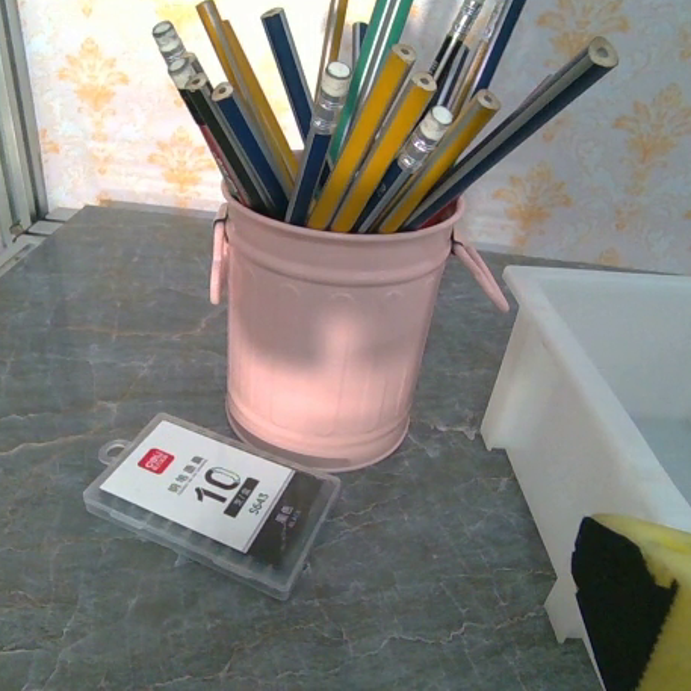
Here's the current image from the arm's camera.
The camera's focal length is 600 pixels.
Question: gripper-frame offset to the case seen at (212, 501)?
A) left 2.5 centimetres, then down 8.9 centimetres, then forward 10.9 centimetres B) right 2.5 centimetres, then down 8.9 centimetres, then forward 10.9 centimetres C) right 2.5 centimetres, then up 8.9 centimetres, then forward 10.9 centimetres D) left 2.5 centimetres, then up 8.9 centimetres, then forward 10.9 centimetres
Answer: A) left 2.5 centimetres, then down 8.9 centimetres, then forward 10.9 centimetres

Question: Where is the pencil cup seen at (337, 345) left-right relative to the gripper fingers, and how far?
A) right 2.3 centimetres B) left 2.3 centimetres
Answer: A) right 2.3 centimetres

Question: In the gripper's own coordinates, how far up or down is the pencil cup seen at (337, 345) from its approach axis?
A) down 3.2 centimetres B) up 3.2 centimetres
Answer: A) down 3.2 centimetres

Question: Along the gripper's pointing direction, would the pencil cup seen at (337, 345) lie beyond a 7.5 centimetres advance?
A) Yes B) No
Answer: A) Yes

